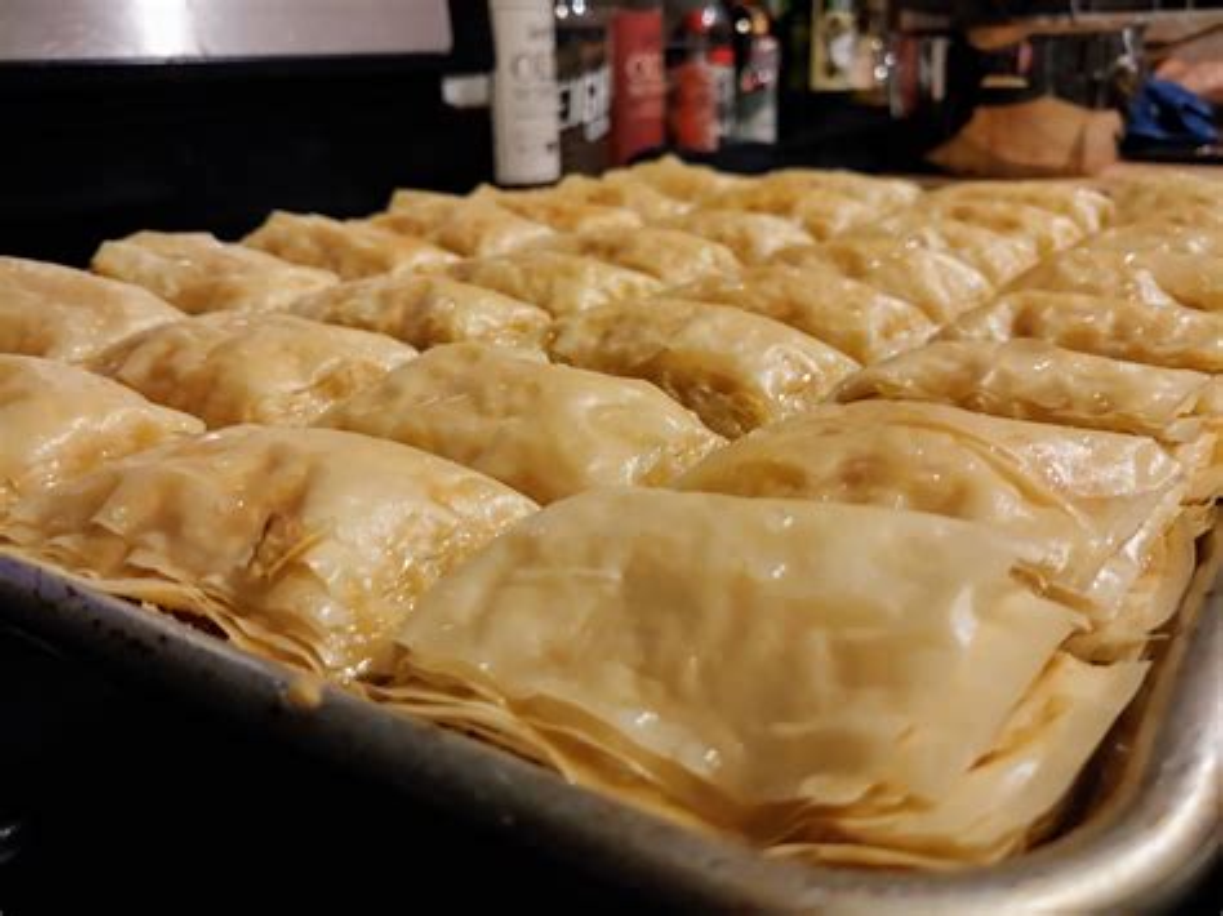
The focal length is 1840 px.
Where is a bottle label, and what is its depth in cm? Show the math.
Location: (636, 83)
Edge pixels: (628, 161), (638, 11)
Apparent span = sqrt((638 - 628)^2 + (161 - 11)^2) = 150 px
True span ≈ 10.0 cm
Depth = focal length * true span / apparent span = 1840 * 10.0 / 150 = 122.7 cm
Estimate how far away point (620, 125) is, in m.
1.236
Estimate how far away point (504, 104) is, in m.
1.131
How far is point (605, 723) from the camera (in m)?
0.621
